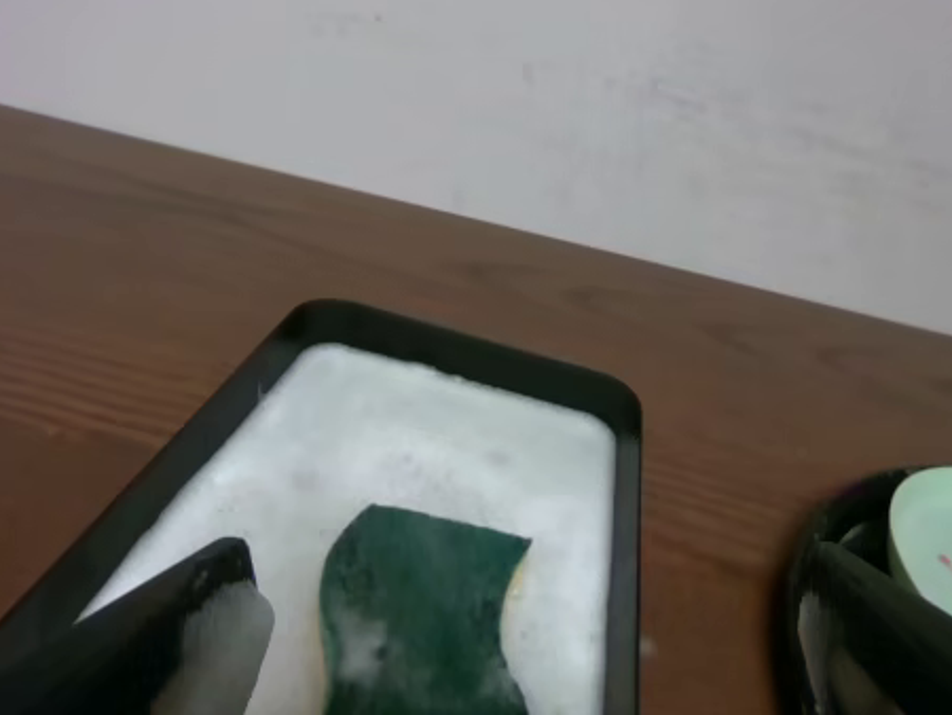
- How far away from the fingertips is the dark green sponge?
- About 165 mm
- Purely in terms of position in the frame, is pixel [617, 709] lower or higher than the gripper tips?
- Lower
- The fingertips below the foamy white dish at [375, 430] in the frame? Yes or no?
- Yes
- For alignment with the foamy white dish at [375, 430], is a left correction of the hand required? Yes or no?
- Yes
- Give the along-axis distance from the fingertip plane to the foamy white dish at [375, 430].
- About 203 mm
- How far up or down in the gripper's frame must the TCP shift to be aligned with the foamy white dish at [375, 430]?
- Down: 112 mm
